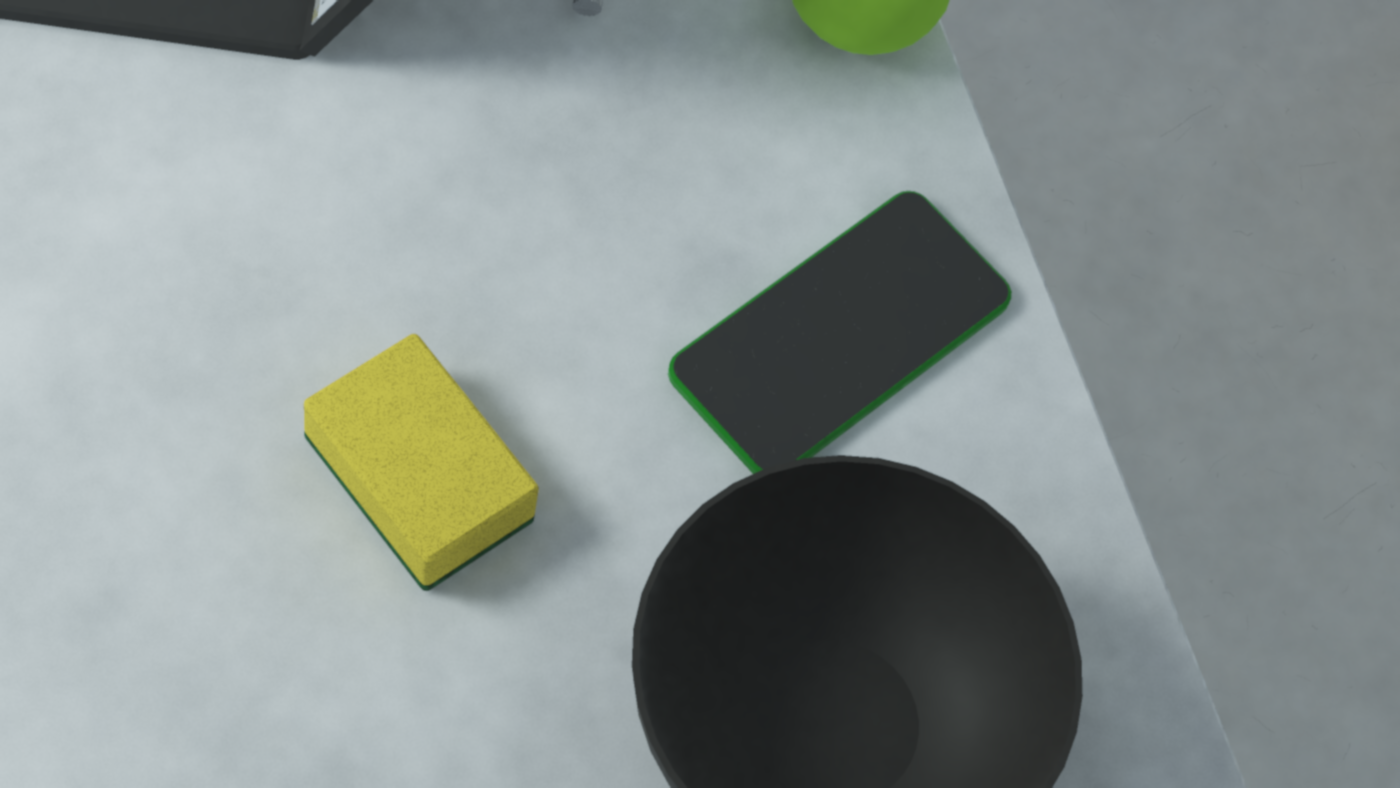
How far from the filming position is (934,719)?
131.8cm

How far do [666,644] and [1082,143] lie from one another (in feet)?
4.043

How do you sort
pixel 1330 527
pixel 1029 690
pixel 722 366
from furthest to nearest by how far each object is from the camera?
pixel 1330 527, pixel 722 366, pixel 1029 690

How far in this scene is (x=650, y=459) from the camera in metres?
1.364

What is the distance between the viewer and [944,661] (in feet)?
4.347

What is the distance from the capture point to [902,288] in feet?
4.618

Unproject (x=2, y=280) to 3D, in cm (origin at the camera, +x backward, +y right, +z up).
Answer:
(-136.8, -31.5, 5.1)

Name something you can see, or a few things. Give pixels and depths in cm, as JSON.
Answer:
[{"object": "phone", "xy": [839, 333], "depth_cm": 139.4}]

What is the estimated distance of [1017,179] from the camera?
2.415 metres

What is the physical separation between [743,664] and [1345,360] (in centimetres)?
117.2

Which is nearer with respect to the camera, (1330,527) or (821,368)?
(821,368)

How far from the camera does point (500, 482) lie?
1.312 meters

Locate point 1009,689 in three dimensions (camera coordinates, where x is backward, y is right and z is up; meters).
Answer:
(-1.303, 0.133, -0.127)

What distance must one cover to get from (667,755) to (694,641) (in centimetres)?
6.4

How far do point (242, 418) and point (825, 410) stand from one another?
0.862ft

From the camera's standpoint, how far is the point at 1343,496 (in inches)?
91.42

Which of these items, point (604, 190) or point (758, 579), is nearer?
point (758, 579)

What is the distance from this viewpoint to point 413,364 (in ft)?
4.370
